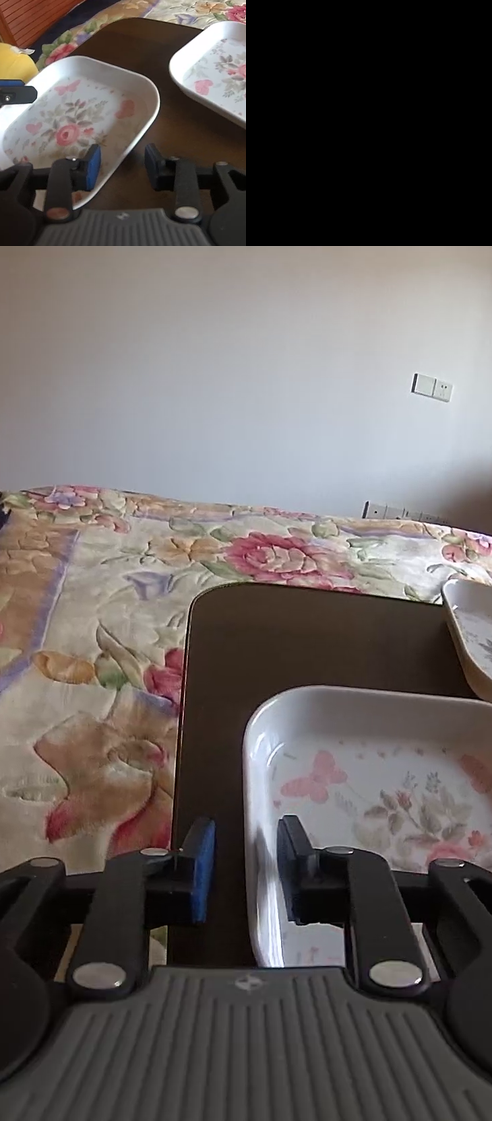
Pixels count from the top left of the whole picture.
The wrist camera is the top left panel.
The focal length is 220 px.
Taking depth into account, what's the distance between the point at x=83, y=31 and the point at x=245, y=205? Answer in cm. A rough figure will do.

71

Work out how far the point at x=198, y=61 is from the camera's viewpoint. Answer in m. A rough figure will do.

0.22

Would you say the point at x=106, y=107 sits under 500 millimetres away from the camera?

yes

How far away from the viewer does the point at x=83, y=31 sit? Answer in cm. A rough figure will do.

67

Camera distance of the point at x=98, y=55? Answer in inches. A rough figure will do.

10

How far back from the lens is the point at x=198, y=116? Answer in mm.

182

